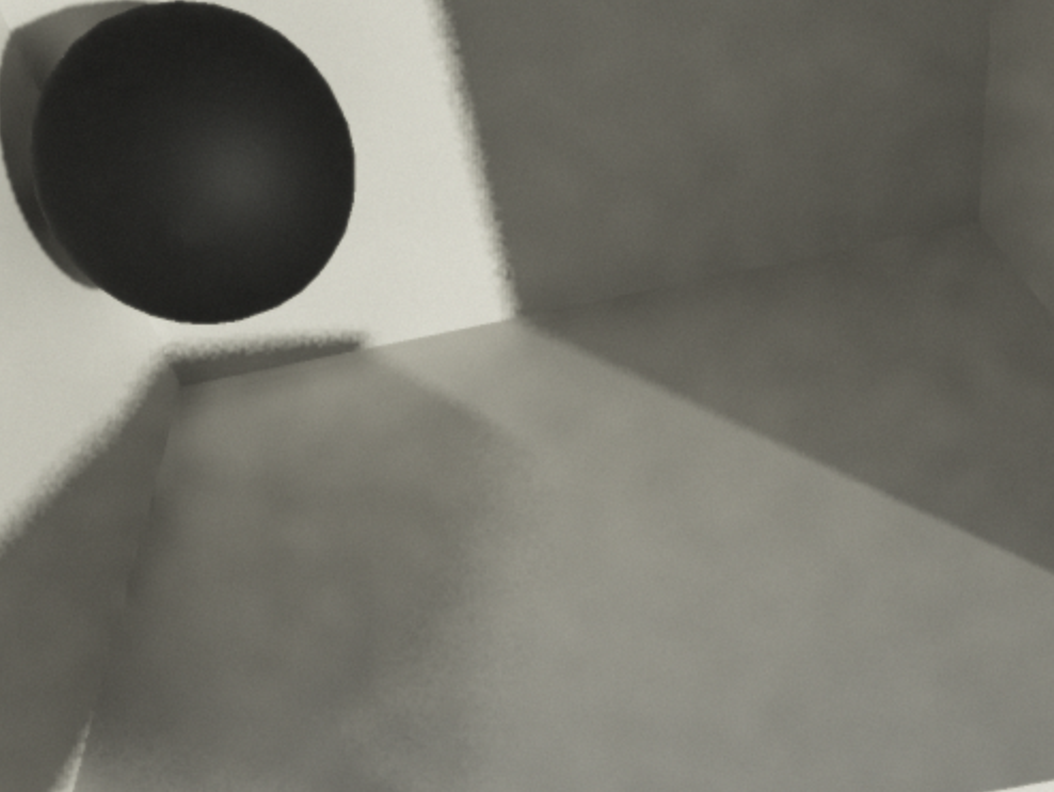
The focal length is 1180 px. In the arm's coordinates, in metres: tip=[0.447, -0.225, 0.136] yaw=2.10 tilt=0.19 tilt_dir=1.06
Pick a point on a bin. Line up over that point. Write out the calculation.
Bin: at (555, 460)
Spot straight below the gripper: (508, 157)
Error right in the image ≈ 0.002 m
Error up in the image ≈ -0.023 m
Image right, in the arm's axes = (cos(yaw), sin(yaw)) = (cos(2.10), sin(2.10)) = (-0.505, 0.863)
Image up, in the arm's axes = (-sin(yaw), cos(yaw)) = (-0.863, -0.505)
Move = error right × image right + error up × image up = 0.002 × (-0.505, 0.863) + (-0.023) × (-0.863, -0.505) = (0.019, 0.013) m
Target = tip + move = (0.447, -0.225) + (0.019, 0.013) = (0.466, -0.212) m
Length of the move = √(0.019² + 0.013²) = 0.023 m
Lined up before the move (within 0.02 m)? 0.023 ≥ 0.02, so no
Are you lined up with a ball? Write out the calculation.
Ball: at (193, 163)
Spot straight below the gripper: (508, 157)
Error right in the image ≈ -0.031 m
Error up in the image ≈ 0.016 m
Image right, in the arm's axes = (cos(yaw), sin(yaw)) = (cos(2.10), sin(2.10)) = (-0.505, 0.863)
Image up, in the arm's axes = (-sin(yaw), cos(yaw)) = (-0.863, -0.505)
Move = error right × image right + error up × image up = -0.031 × (-0.505, 0.863) + 0.016 × (-0.863, -0.505) = (0.002, -0.035) m
Target = tip + move = (0.447, -0.225) + (0.002, -0.035) = (0.449, -0.260) m
Length of the move = √(0.002² + (-0.035)²) = 0.035 m
Lined up (within 0.02 m)? 0.035 ≥ 0.02, so no
